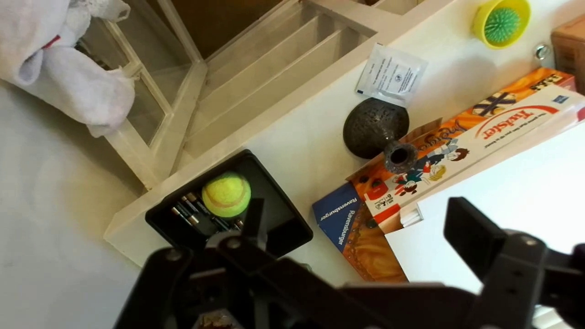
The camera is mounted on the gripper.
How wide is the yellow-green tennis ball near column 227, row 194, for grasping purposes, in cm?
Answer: 6.3 cm
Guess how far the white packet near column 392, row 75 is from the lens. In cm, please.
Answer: 42.6 cm
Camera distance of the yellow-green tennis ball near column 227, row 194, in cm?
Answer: 43.7 cm
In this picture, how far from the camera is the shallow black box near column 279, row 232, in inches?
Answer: 20.2 in
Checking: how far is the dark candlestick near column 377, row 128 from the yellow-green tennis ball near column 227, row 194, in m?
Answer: 0.217 m
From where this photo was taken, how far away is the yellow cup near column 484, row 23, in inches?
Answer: 15.2 in
